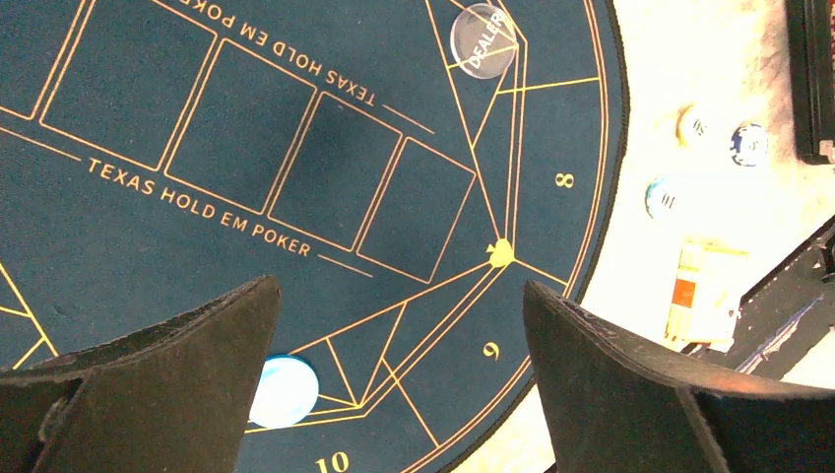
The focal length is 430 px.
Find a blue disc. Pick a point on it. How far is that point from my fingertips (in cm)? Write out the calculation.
Where the fingertips would meet: at (398, 289), depth ≈ 14.9 cm
Blue disc: at (288, 384), depth ≈ 28.4 cm
Ahead = object depth − fingertip depth = 28.4 − 14.9 = 13.5 cm
Right of the fingertips ≈ -8.0 cm
Down from the fingertips ≈ 8.0 cm
Distance = √(ahead² + right² + down²) = √(13.5² + (-8.0)² + 8.0²) = 17.6 cm
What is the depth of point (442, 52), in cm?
29.5
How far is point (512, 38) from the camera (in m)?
0.31
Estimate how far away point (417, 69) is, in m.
0.29
